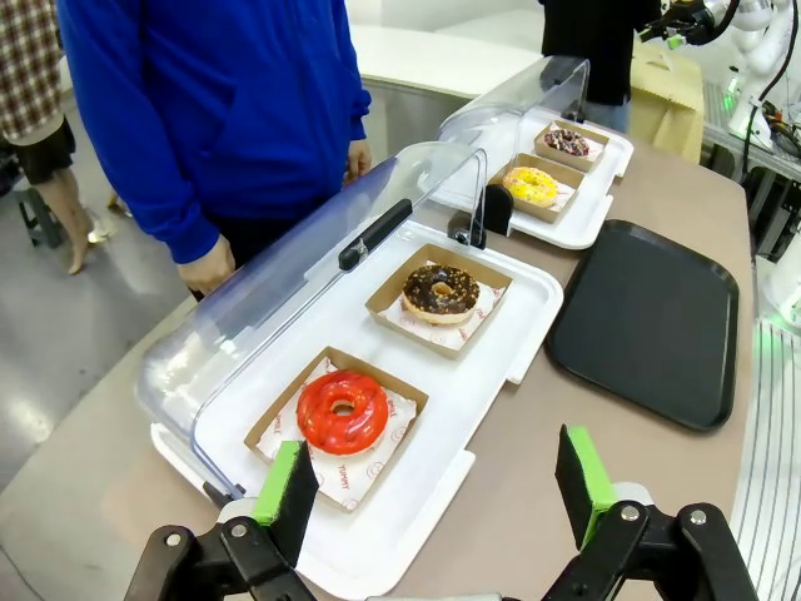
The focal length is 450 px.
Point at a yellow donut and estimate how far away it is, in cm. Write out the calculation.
Pixel: (530, 184)
Opposite edges: (503, 178), (558, 193)
Span in pixels = sqrt((558 - 503)**2 + (193 - 178)**2) = 57 px
True span ~ 9.5 cm
Depth = focal length * true span / span in pixels = 450 * 9.5 / 57 = 75.0 cm
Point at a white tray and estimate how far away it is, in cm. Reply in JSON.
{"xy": [357, 554], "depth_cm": 37.0}
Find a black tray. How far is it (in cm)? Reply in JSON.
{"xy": [643, 328], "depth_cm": 54.9}
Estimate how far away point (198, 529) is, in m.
0.388
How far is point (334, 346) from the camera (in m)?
0.530
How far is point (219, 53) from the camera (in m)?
0.437
